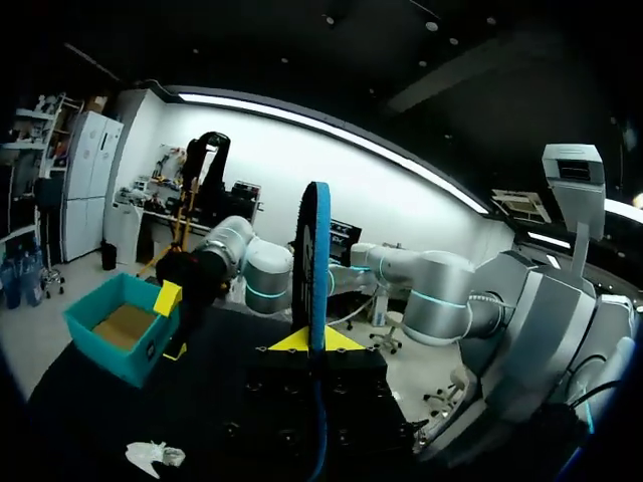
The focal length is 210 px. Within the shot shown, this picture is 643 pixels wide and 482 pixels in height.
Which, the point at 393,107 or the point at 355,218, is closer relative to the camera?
the point at 393,107

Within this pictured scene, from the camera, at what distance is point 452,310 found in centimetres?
31.7

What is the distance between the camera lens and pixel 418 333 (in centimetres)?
33.7

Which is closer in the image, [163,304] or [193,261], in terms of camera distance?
[163,304]

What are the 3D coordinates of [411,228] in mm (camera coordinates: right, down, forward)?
(1643, -317, 3565)

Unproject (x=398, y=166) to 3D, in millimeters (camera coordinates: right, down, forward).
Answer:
(1358, -1385, 3322)

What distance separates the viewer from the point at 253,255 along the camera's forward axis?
1.426 feet

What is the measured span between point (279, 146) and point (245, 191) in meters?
0.89

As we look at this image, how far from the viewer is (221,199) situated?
7.994 ft

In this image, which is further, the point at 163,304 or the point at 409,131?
the point at 409,131

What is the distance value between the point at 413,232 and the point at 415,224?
0.15 meters

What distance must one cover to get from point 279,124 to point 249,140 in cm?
52.0

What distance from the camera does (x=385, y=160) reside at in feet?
10.68

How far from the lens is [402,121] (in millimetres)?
2772

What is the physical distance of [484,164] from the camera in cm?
289.5

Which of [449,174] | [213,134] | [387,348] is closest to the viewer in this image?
[213,134]

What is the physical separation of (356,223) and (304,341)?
3.30 metres

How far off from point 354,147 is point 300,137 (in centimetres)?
86.2

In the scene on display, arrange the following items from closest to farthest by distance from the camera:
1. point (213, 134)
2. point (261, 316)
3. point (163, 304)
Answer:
1. point (163, 304)
2. point (261, 316)
3. point (213, 134)

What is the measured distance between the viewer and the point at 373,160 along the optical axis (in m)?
3.21

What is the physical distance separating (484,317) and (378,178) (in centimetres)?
324.3

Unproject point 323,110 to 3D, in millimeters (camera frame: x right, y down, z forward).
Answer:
(43, -1904, 2559)

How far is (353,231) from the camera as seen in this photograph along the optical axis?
3.27 metres
